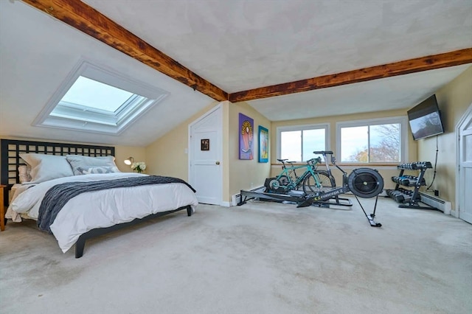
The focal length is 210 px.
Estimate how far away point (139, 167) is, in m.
4.949
